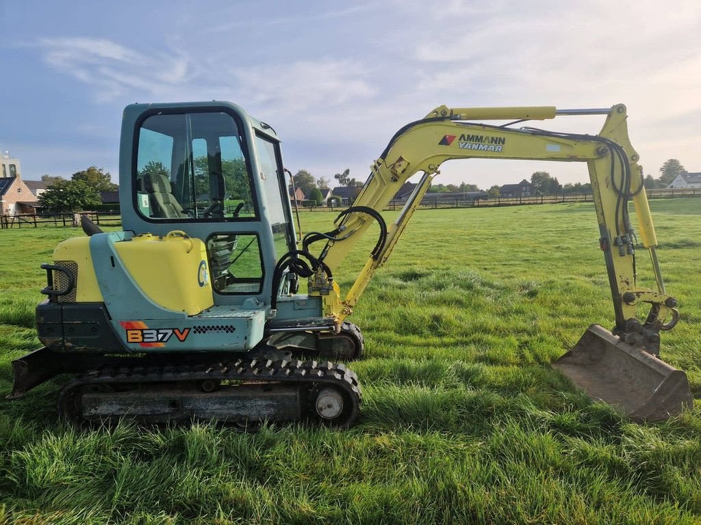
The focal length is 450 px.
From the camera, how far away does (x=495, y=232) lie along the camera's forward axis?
2192 cm

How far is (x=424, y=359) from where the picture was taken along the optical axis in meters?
5.42

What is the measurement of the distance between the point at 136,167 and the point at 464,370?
13.2 feet

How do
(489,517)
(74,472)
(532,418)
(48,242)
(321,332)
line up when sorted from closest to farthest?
(489,517)
(74,472)
(532,418)
(321,332)
(48,242)

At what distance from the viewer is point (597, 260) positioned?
510 inches

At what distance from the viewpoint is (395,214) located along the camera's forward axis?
3025cm

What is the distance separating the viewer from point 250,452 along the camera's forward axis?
352cm

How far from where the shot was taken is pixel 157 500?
3.09m

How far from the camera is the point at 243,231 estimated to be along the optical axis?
14.5 feet

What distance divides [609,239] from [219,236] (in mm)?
4134

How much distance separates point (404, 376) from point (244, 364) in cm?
180

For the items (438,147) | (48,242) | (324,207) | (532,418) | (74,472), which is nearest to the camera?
(74,472)

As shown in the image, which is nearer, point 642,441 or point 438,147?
point 642,441

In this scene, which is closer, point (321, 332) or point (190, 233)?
point (190, 233)

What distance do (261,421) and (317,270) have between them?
1.63 meters

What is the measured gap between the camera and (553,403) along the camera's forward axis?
4332 millimetres

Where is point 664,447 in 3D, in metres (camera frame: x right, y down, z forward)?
(2.39, 1.41, 3.45)

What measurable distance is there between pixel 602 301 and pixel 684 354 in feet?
8.50

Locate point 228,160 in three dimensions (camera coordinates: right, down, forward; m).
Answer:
(-1.19, -1.00, 4.45)

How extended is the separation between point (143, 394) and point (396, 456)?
2326 mm

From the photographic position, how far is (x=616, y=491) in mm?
3018

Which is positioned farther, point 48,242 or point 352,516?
point 48,242

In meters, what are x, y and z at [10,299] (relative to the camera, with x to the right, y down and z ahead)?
(-6.55, 0.72, 8.74)
